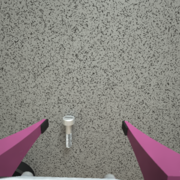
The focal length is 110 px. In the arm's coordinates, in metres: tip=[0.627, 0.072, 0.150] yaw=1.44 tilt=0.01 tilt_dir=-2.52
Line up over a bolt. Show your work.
Bolt: at (68, 123)
Where the gripper would land: (89, 101)
Gap right in the image ~ -0.036 m
Gap up in the image ~ -0.035 m
Image right, in the arm's axes = (cos(yaw), sin(yaw)) = (cos(1.44), sin(1.44)) = (0.130, 0.991)
Image up, in the arm's axes = (-sin(yaw), cos(yaw)) = (-0.991, 0.130)
Move = gap right * image right + gap up * image up = -0.036 * (0.130, 0.991) + (-0.035) * (-0.991, 0.130) = (0.030, -0.040) m
Target = tip + move = (0.627, 0.072) + (0.030, -0.040) = (0.657, 0.032) m
Length of the move = sqrt(0.030**2 + (-0.040)**2) = 0.050 m
Lined up to begin with (within 0.02 m)? 0.050 >= 0.02, so no
